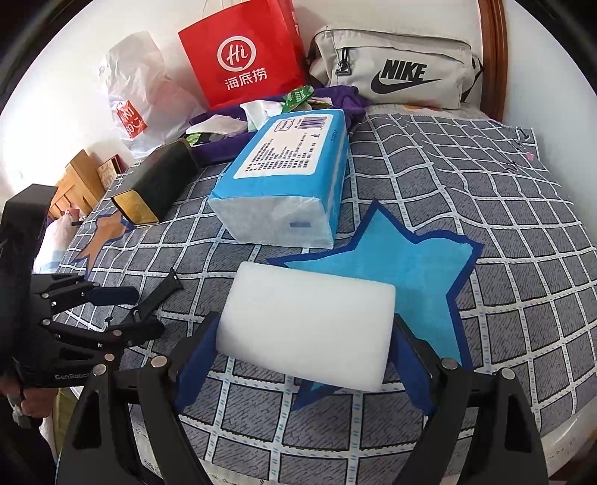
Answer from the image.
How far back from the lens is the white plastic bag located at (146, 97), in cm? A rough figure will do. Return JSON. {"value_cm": 32}
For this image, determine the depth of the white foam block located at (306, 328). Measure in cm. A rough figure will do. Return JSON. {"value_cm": 10}
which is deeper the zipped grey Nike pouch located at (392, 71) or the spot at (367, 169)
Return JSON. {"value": "zipped grey Nike pouch located at (392, 71)"}
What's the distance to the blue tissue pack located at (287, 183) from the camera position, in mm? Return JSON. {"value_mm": 147}
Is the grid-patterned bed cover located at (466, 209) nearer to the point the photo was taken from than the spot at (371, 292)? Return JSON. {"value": false}
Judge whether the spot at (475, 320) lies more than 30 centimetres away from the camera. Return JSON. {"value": false}
